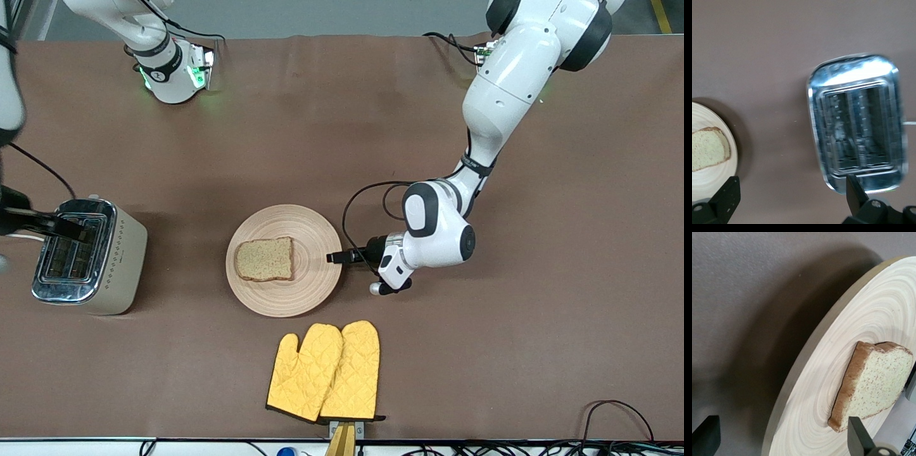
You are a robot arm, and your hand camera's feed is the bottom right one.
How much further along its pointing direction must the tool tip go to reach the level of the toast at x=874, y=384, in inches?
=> 3.9 inches
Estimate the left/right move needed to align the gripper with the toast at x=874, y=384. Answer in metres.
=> 0.104 metres to the right
